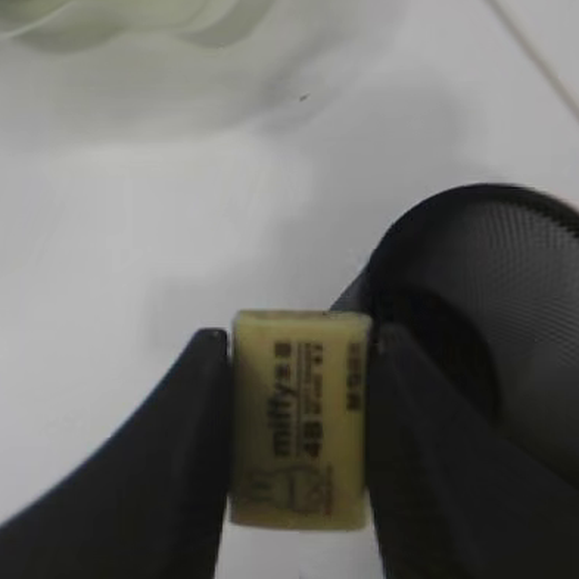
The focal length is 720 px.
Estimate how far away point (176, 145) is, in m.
0.31
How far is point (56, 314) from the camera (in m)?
0.27
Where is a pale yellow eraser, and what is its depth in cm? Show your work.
Position in the image: (296, 419)
Edge pixels: (299, 529), (301, 311)
Span in the image = √((301 − 299)² + (529 − 311)²) = 218 px
Real span ≈ 3.3 cm
Distance = focal length × real span / span in the image = 720 × 3.3 / 218 = 10.9 cm
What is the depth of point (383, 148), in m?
0.32
